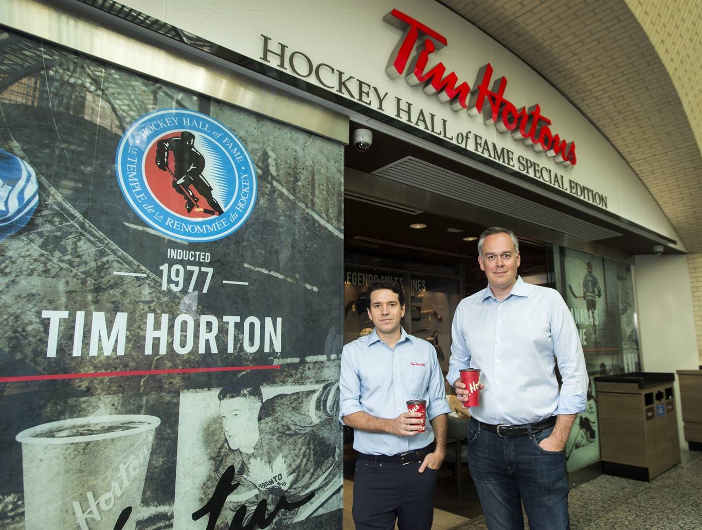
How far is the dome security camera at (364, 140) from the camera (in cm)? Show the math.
Opposite edges: (362, 127), (362, 152)
True size ≈ 15.8 cm
Size in the image = 152 - 127 = 25 px
Focal length ≈ 450 px
Distance from the camera = focal length · true size / size in the image = 450 · 15.8 / 25 = 284.4 cm
